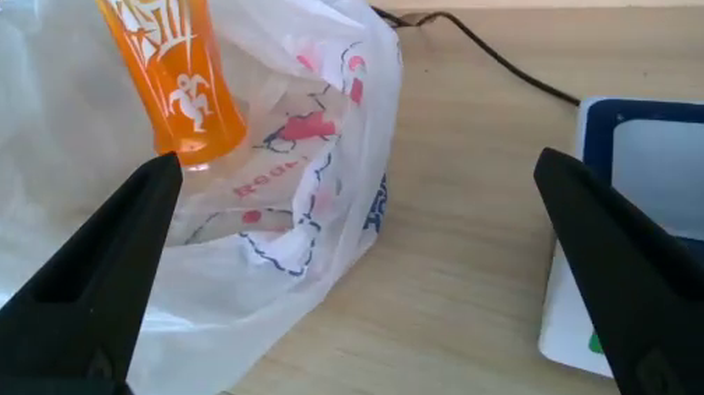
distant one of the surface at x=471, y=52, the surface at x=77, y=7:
surface at x=471, y=52
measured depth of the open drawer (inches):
not found
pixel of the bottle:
x=169, y=73
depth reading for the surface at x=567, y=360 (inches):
7.6
